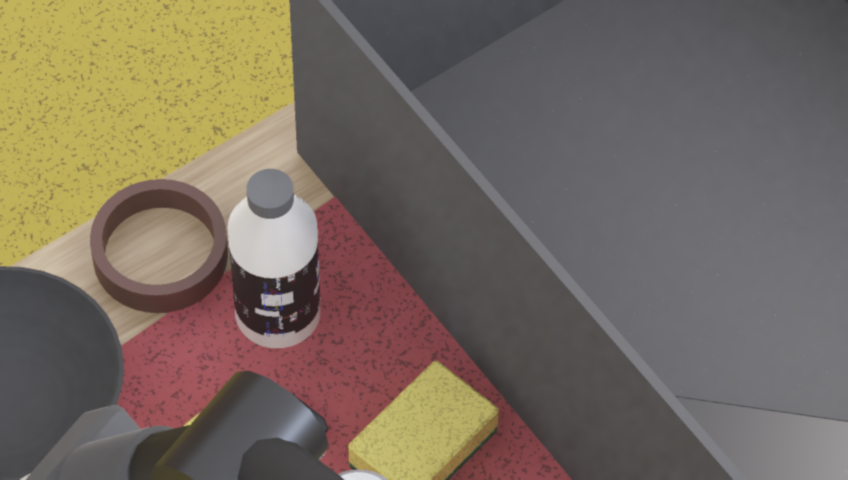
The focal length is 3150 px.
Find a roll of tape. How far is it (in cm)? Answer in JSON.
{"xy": [152, 199], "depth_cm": 216.6}
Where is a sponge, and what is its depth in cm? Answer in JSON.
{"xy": [426, 429], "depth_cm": 205.3}
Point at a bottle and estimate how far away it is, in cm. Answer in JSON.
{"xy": [274, 262], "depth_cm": 202.6}
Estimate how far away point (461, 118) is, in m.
2.215
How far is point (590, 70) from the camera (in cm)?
223.7
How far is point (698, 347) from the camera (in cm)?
212.0
